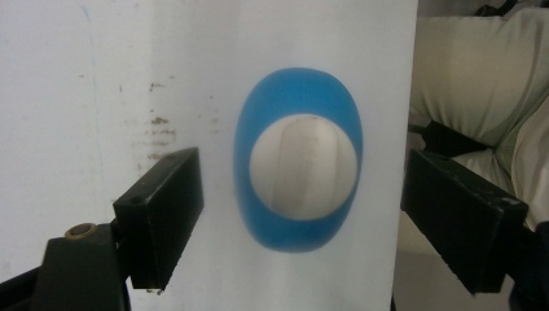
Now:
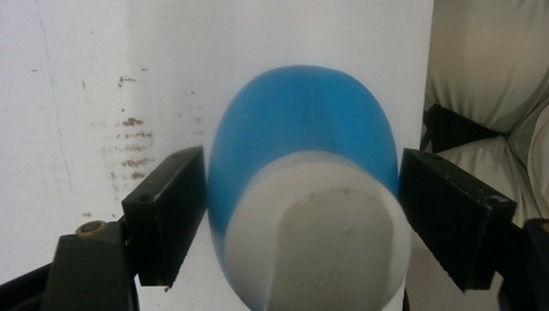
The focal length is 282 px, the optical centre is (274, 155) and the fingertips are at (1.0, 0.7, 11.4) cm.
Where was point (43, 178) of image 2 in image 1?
[80, 167]
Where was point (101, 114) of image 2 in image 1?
[133, 114]
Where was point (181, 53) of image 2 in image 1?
[203, 64]
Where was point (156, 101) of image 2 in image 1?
[179, 104]
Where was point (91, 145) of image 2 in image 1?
[122, 140]
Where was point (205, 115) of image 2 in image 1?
[221, 117]
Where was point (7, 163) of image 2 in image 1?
[51, 154]
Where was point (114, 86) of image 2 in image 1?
[146, 90]
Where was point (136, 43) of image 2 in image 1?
[166, 55]
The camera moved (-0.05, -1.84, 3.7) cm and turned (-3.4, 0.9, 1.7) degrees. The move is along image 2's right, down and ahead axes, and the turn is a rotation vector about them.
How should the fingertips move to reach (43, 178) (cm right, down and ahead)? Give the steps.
Match in image 1: (80, 167)
Lens distortion: small
Without the rotation = (80, 167) rotated by (3.4, -0.9, -1.7) degrees = (74, 156)
Disparity in x = 74 - 43 = 31 px
Pixels from centre = 74 - 274 = -200 px
Depth = (focal length · move right - pixels from centre · move ahead) / disparity = (282 · (-0.05) - (-200) · 3.7) / 31 = (-14.1 - (-740)) / 31 = 725.9 / 31 = 23.4 cm
Right of the camera ≈ -19.4 cm
Down from the camera ≈ 1.9 cm
From the fingertips = (right, down, depth) - fingertips = (-19.4, 1.9, 23.4) - (1.0, 0.7, 11.4) = (-20.4, 1.2, 12.0) cm
Would closing now pinch that exact spot? no
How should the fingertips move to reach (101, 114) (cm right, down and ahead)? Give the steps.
Match in image 1: (133, 114)
Lens distortion: small
Without the rotation = (133, 114) rotated by (3.4, -0.9, -1.7) degrees = (125, 101)
Disparity in x = 125 - 101 = 24 px
Pixels from centre = 125 - 274 = -149 px
Depth = (focal length · move right - pixels from centre · move ahead) / disparity = (282 · (-0.05) - (-149) · 3.7) / 24 = (-14.1 - (-551.3)) / 24 = 537.2 / 24 = 22.4 cm
Right of the camera ≈ -13.9 cm
Down from the camera ≈ -3.3 cm
From the fingertips = (right, down, depth) - fingertips = (-13.9, -3.3, 22.4) - (1.0, 0.7, 11.4) = (-14.9, -4.0, 11.0) cm
Would closing now pinch that exact spot? no
